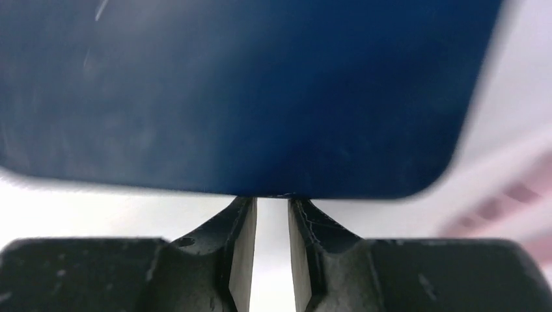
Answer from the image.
Depth ordering question: the surface at (400, 112) in front of the surface at (442, 198) relative to the camera? Format: JSON
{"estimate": true}
What's the camera depth reading for the surface at (237, 186) (centimeters)? No need to be exact. Format: JSON
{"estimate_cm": 15}
If I'm looking through this camera, how far away is the surface at (416, 73) (centimeters)? No need to be exact. Format: JSON
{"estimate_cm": 14}
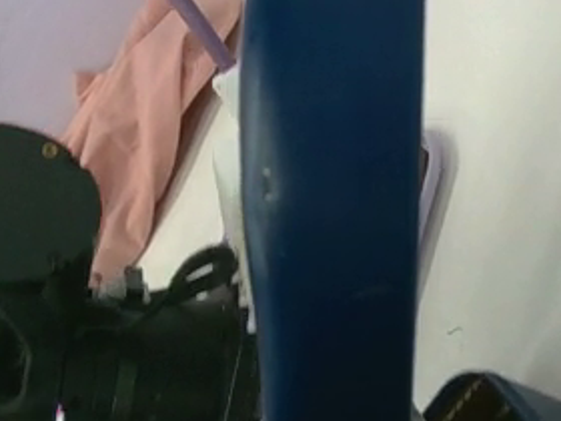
Depth ordering question: the surface at (69, 275) in front of the surface at (171, 99) relative to the camera? Format: JSON
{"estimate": true}
What's the camera depth reading for the surface at (133, 219) (centimeters)? No need to be exact. Format: JSON
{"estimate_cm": 81}
If I'm looking through this camera, how far away is the surface at (35, 205) (centimeters)? No need to be exact. Format: JSON
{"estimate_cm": 25}
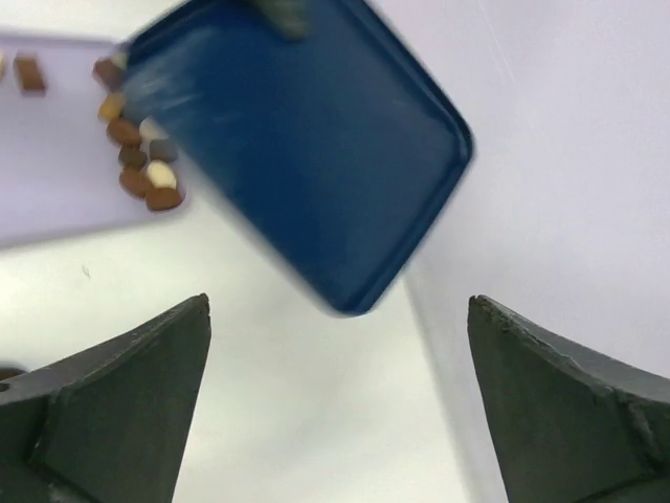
Depth ordering question: the surface at (239, 383) in front of the surface at (7, 306) relative to the camera? Format: JSON
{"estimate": false}
What's the camera depth reading for the surface at (306, 412) (centimeters)? No need to be exact. Format: JSON
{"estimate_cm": 50}
If I'm looking through this camera, how far away is the surface at (505, 56) (centimeters)? No need to be exact. Format: JSON
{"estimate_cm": 52}
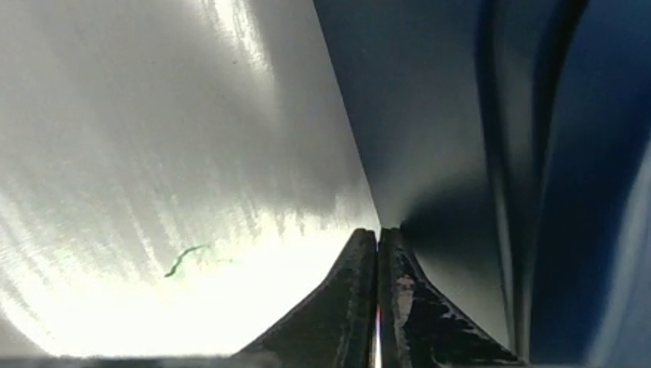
Depth ordering question: the surface at (240, 199) in front of the surface at (275, 6) relative to the camera? Format: JSON
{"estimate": false}
What's the camera depth reading for the surface at (205, 46) (centimeters)? No need to be exact. Format: JSON
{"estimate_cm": 11}
If I'm looking through this camera, how far away is the surface at (381, 250) (centimeters)? No need to be exact. Format: JSON
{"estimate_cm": 12}
